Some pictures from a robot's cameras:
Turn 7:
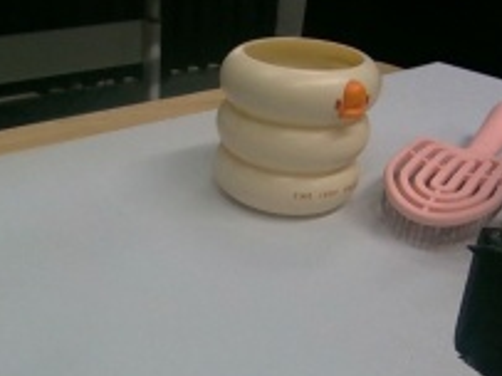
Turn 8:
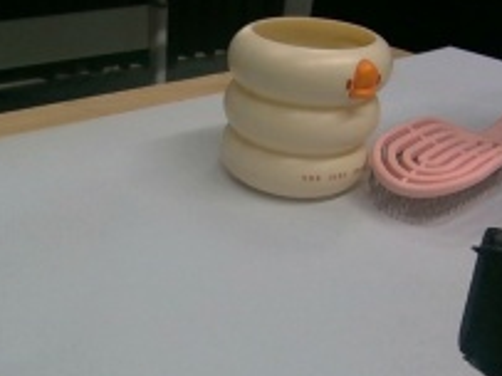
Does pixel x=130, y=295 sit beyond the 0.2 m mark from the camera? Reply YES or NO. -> YES
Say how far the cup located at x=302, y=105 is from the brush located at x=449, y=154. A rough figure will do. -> About 0.11 m
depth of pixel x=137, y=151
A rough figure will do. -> About 0.41 m
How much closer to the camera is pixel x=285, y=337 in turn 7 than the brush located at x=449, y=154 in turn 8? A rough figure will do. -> 0.11 m
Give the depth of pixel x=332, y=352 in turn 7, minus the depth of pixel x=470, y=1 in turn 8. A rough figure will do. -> -0.89 m
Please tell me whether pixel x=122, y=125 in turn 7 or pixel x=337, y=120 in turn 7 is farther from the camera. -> Pixel x=122, y=125 in turn 7
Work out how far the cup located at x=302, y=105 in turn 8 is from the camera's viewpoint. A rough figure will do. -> About 0.34 m
